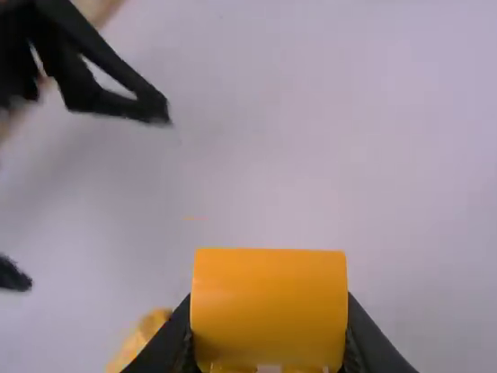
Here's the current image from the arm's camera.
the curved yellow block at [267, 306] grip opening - 33 mm
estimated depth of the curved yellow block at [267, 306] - 71 mm
